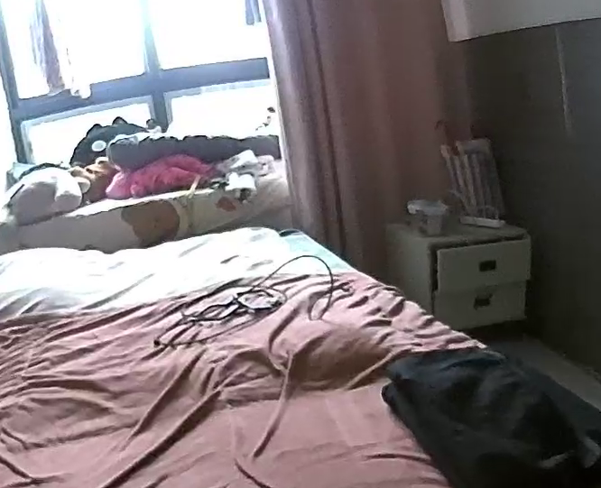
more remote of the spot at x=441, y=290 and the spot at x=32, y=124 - The spot at x=32, y=124.
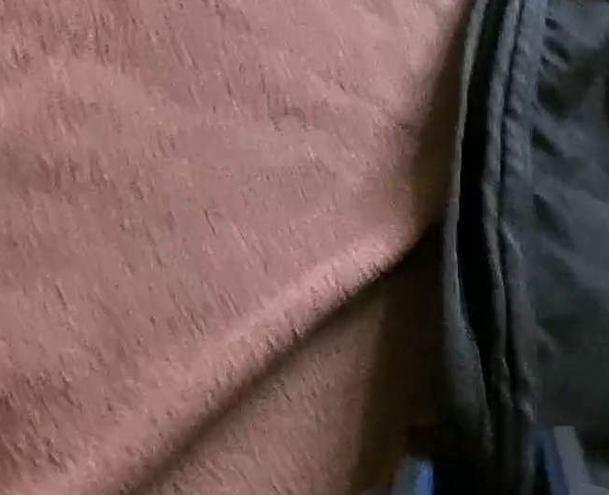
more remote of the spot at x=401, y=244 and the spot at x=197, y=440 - The spot at x=401, y=244.
